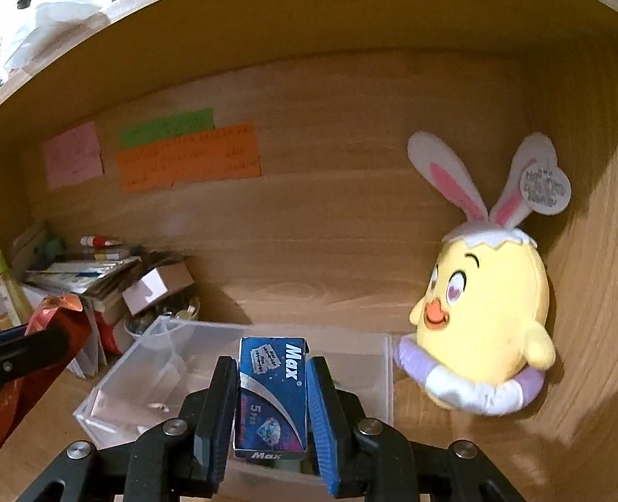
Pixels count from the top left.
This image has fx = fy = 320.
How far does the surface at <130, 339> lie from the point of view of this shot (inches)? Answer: It's roughly 15.2 in from the lens.
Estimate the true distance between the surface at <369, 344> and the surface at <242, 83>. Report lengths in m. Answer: Around 0.313 m.
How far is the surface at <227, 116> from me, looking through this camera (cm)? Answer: Close to 33.9 cm.
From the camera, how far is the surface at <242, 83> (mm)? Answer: Close to 321 mm.
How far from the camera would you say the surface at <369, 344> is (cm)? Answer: Approximately 29.8 cm.
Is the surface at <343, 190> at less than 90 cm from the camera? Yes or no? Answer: yes
